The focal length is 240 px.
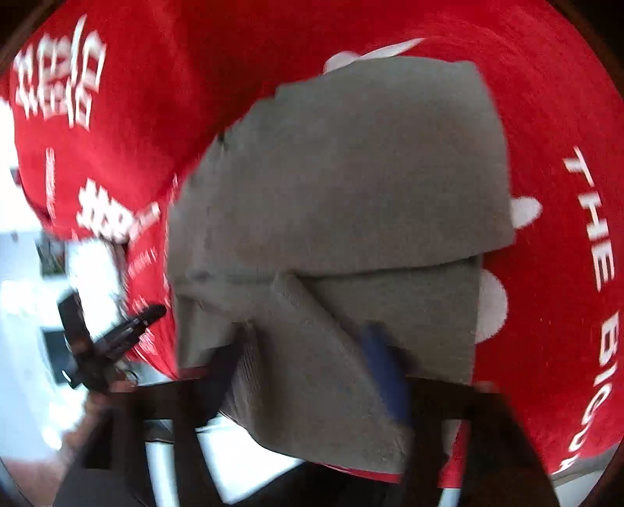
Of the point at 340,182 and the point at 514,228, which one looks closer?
the point at 514,228

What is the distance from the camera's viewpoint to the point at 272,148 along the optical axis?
9.54 inches

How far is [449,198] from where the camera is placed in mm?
136

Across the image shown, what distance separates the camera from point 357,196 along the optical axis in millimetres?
177

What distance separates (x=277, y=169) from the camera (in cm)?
23.1

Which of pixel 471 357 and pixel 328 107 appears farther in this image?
pixel 328 107

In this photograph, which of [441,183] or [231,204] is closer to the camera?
[441,183]

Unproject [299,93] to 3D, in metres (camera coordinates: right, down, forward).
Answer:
(-0.010, -0.198, 0.226)

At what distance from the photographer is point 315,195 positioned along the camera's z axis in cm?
19.9

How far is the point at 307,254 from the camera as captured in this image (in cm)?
19.9

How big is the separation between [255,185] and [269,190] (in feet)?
0.086

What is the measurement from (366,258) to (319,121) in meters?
0.145

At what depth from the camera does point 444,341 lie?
13.4cm

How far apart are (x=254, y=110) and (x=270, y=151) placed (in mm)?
95

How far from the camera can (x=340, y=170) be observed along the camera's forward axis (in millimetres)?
186

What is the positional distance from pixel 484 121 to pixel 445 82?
0.050m

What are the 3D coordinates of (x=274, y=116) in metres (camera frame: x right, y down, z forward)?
(-0.041, -0.178, 0.247)
